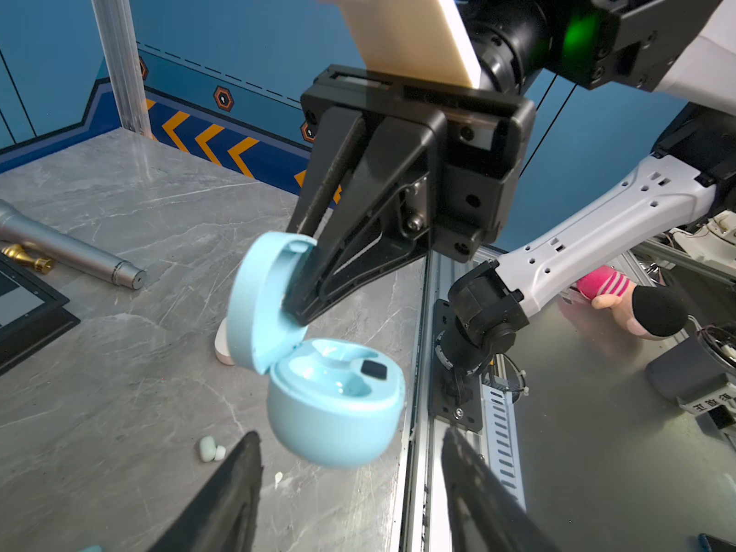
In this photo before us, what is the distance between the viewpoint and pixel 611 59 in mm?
161

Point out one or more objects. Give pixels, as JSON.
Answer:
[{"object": "pale case", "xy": [223, 346]}]

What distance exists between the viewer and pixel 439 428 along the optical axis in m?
0.398

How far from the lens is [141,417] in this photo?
0.306m

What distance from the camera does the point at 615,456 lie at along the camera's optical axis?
445 millimetres

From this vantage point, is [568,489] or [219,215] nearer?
[568,489]

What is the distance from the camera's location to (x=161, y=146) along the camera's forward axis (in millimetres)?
632

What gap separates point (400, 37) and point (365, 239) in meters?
0.072

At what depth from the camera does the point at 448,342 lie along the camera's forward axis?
44.0 cm

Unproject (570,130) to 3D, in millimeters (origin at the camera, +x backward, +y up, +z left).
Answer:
(-557, 239, -353)

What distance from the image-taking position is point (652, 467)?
1.483ft

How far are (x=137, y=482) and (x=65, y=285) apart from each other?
0.259 meters

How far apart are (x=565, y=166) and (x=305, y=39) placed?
525mm

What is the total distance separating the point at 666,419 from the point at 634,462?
13.1 centimetres

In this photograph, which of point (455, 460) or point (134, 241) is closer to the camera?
point (455, 460)

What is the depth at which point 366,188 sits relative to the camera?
0.115 metres

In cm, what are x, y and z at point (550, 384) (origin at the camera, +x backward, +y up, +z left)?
(-49.8, -15.7, -28.1)

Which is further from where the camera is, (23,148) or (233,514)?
(23,148)
